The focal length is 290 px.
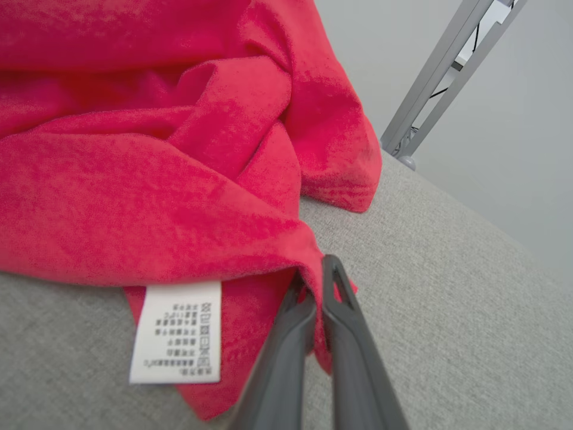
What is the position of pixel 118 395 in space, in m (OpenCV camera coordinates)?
(-0.051, 0.055, 0.089)

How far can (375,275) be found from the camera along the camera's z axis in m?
0.152

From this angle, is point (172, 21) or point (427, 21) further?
point (427, 21)

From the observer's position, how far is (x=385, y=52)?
476mm

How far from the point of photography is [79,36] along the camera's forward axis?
0.411 ft

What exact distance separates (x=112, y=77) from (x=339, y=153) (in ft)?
0.368

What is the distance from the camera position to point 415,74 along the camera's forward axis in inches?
18.46

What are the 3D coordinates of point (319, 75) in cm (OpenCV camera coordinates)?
(1.7, -6.9, 15.2)

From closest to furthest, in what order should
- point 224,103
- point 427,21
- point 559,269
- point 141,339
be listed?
point 141,339
point 224,103
point 427,21
point 559,269

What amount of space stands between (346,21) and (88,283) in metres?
0.530

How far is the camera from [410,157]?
21.47 inches

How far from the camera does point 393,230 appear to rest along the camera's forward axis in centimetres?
18.5

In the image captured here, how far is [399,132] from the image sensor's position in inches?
20.93

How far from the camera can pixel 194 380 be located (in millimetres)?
85

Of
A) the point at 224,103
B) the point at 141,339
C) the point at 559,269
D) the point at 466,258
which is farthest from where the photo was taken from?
the point at 559,269

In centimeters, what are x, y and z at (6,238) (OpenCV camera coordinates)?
(-9.2, 0.8, 10.2)

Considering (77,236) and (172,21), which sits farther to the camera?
(172,21)

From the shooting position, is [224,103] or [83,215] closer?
[83,215]

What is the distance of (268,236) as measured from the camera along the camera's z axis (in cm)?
9.9

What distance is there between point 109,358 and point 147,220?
46 millimetres

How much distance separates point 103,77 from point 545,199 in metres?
0.592

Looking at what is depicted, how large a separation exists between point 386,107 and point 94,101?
47.9 cm

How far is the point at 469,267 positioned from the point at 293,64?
167mm
